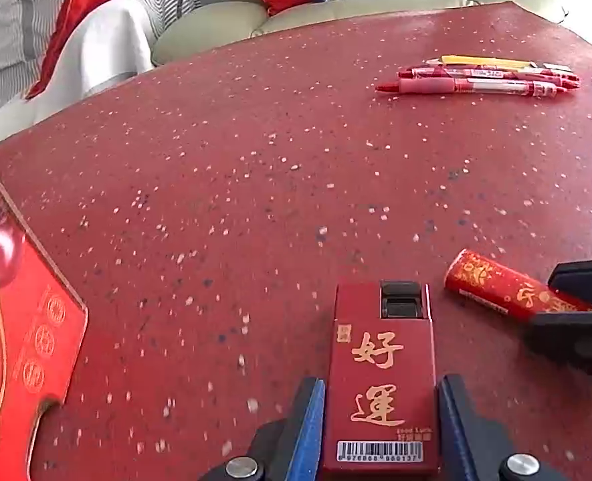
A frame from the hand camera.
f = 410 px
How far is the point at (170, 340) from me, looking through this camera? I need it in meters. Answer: 0.160 meters.
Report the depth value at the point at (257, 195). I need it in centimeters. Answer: 21.7 centimeters.
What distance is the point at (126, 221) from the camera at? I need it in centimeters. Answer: 22.9 centimeters.
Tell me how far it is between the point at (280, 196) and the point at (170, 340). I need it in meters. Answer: 0.091 meters.
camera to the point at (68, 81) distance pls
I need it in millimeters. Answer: 818 millimeters.
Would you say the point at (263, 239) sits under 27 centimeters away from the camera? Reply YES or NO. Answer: YES.
